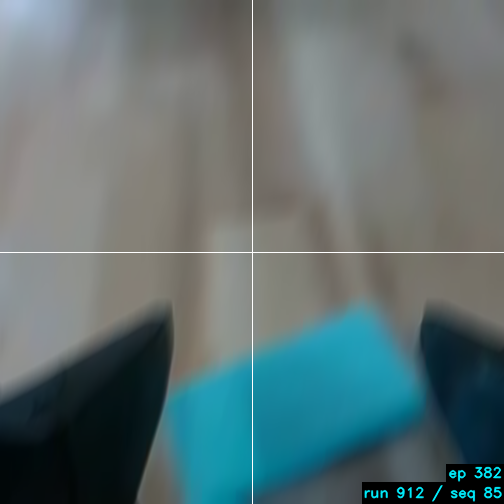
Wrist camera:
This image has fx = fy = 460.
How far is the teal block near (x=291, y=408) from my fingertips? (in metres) 0.018m
